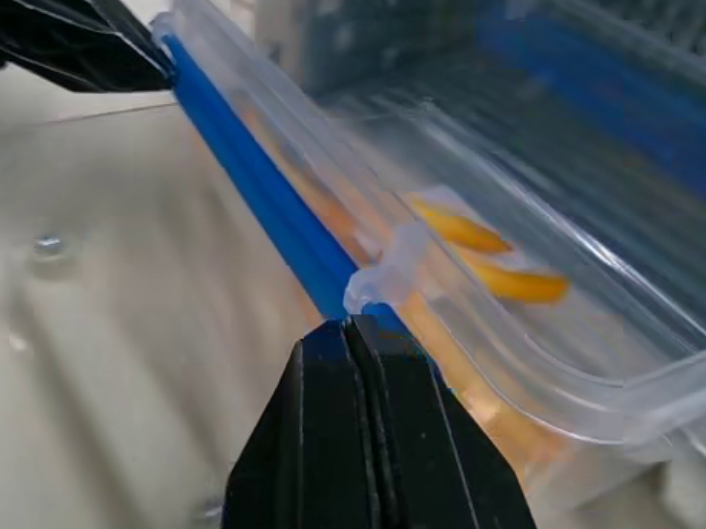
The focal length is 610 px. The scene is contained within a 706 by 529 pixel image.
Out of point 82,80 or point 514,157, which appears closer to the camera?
point 82,80

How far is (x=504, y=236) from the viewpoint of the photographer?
221 mm

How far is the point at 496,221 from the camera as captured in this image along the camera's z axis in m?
0.228

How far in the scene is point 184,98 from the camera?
0.154 m

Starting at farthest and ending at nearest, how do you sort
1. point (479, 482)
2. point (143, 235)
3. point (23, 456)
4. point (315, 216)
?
point (143, 235) > point (23, 456) > point (315, 216) > point (479, 482)

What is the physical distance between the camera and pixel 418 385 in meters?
0.070

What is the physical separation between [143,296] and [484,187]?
0.136 metres

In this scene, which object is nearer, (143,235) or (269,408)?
(269,408)

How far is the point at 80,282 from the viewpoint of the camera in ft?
0.719

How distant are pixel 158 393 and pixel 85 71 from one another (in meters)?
0.099

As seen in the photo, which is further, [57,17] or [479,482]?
[57,17]

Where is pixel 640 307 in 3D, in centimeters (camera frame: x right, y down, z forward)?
(9.6, 1.5, 20.7)

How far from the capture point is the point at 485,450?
0.066 m

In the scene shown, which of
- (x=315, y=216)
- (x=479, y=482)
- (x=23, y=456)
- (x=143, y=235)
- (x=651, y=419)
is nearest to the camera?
(x=479, y=482)

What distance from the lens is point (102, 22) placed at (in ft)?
0.517

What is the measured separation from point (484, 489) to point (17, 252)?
21.9 centimetres

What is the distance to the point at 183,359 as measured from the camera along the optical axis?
7.89 inches

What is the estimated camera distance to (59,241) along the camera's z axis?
0.232m

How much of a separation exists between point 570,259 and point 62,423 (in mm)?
178

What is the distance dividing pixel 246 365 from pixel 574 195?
142mm

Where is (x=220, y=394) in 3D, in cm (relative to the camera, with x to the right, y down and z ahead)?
(-4.3, 4.2, 19.2)

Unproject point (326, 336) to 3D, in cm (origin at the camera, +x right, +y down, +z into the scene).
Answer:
(-0.4, 1.0, 8.2)

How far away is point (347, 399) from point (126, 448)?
0.132 metres
